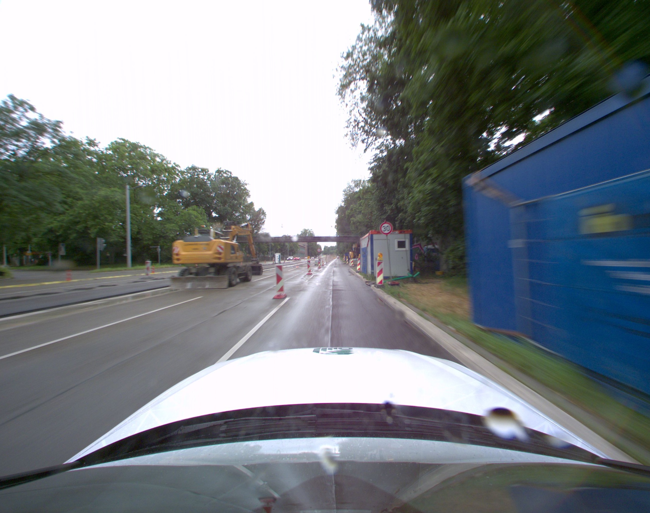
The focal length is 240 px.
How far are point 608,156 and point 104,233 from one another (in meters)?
59.8

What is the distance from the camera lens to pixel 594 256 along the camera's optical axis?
2338 mm

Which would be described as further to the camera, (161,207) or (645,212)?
(161,207)

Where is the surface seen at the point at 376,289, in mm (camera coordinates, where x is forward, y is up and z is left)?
(10412, -1475, -2010)

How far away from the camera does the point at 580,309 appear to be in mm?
2487

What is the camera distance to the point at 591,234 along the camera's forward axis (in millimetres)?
2324

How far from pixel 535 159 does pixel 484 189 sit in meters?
0.96

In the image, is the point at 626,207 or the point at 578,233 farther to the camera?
the point at 578,233

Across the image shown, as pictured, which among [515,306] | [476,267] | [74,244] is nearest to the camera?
[515,306]

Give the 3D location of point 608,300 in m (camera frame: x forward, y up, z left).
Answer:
(2.22, -0.41, -2.55)

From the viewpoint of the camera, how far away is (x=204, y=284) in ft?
38.8

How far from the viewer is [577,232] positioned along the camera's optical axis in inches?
98.2

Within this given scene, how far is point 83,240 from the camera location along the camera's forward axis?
37.9 meters

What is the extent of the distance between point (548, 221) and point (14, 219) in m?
34.8

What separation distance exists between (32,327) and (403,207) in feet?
47.6

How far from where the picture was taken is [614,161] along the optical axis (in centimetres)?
218

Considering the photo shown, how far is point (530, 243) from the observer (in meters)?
3.16

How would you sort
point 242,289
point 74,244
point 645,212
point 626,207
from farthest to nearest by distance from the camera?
point 74,244
point 242,289
point 626,207
point 645,212

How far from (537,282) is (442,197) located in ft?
17.1

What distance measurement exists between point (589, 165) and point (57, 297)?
15.3 m

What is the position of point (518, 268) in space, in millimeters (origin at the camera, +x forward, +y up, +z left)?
(3254, -181, -2529)

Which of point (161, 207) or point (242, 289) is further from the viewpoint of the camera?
point (161, 207)

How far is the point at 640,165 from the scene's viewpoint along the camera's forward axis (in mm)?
1996
